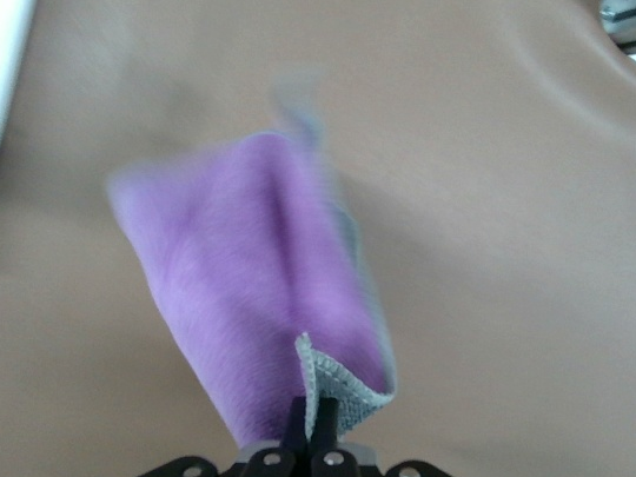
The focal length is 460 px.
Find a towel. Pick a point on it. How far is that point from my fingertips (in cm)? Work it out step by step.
Where the fingertips would meet: at (314, 441), depth ≈ 16.4 cm
Towel: at (257, 276), depth ≈ 19.7 cm
Ahead = object depth - fingertip depth = 19.7 - 16.4 = 3.3 cm
Right of the fingertips ≈ -2.7 cm
Down from the fingertips ≈ -5.9 cm
Straight-line distance = sqrt(ahead^2 + right^2 + down^2) = sqrt(3.3^2 + (-2.7)^2 + (-5.9)^2) = 7.3 cm
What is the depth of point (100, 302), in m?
0.424
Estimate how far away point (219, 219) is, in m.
0.219
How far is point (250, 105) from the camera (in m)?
0.407
